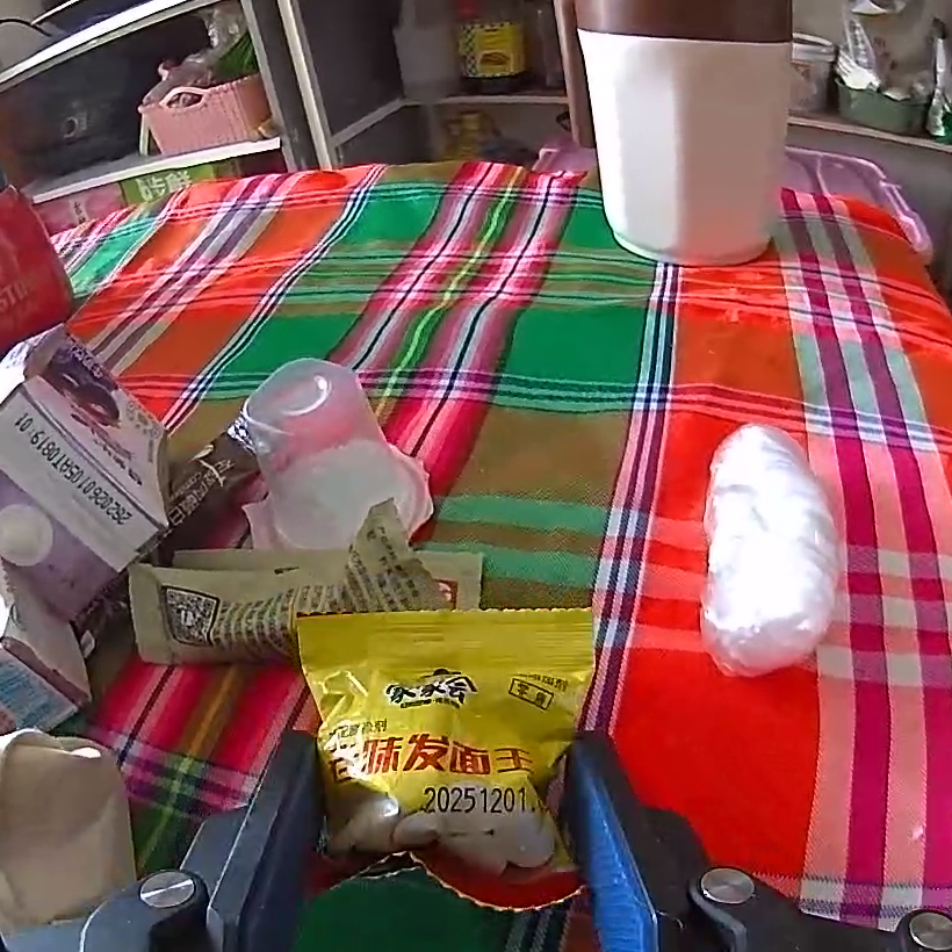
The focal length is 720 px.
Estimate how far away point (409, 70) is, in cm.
96.7
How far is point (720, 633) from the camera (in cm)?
12.4
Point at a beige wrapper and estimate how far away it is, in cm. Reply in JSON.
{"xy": [257, 608], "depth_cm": 15.5}
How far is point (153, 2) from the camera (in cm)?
69.5
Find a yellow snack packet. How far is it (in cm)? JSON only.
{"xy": [444, 711], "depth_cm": 11.0}
